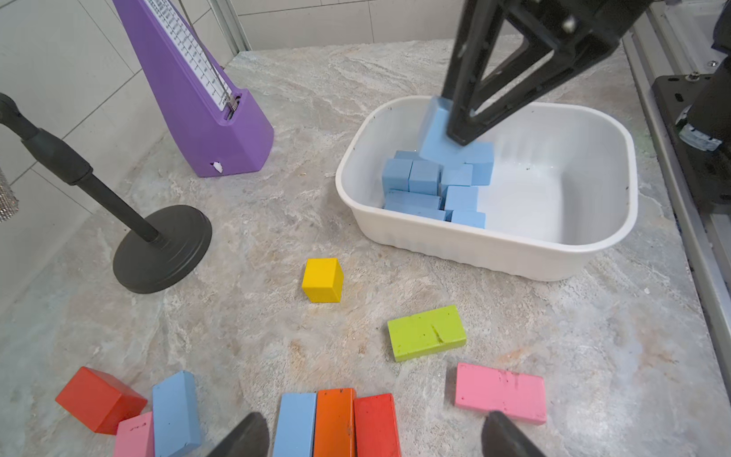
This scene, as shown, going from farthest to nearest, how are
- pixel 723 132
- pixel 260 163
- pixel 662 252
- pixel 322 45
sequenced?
pixel 322 45 > pixel 260 163 > pixel 723 132 > pixel 662 252

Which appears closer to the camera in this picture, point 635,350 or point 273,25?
point 635,350

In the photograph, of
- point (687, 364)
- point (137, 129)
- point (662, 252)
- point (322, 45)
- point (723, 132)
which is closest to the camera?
point (687, 364)

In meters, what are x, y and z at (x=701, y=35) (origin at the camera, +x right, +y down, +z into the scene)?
(0.434, -0.232, 0.389)

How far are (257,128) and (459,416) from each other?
39.3 centimetres

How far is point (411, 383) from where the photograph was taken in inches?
8.96

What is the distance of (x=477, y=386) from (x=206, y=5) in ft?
2.483

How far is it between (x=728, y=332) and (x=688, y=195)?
0.126 m

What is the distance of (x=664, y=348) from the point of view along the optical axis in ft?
0.683

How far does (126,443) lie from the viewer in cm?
23.0

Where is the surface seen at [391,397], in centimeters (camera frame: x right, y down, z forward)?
(2.0, 11.7, 21.3)

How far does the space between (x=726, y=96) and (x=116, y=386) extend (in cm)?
59.4

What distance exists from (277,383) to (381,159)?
247 mm

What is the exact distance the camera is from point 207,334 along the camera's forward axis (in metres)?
0.289

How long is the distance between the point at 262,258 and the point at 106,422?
6.83 inches

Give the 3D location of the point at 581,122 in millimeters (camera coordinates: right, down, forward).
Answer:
(200, -91, 277)

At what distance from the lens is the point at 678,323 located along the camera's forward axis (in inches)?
8.50

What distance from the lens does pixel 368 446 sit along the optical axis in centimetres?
19.5

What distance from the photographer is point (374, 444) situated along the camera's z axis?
0.196 metres

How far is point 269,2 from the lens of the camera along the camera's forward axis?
2.002 feet

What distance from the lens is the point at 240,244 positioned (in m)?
0.349

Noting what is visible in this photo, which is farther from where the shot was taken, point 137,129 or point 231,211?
point 137,129

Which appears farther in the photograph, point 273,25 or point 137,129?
point 273,25
